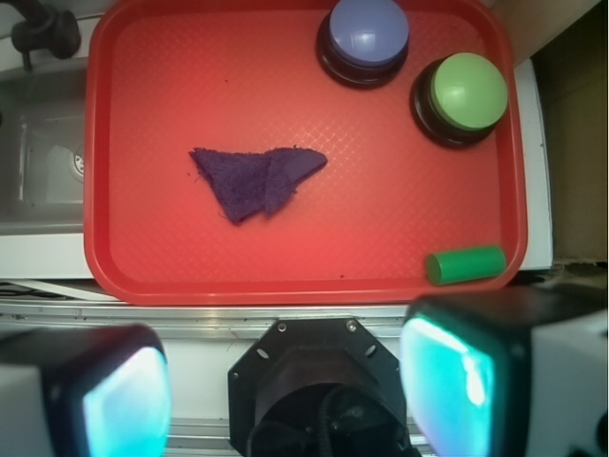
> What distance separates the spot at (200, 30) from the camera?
0.297 m
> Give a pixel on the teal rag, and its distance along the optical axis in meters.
no teal rag in this image
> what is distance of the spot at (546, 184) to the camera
0.301 m
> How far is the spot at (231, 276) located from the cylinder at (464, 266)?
0.207 m
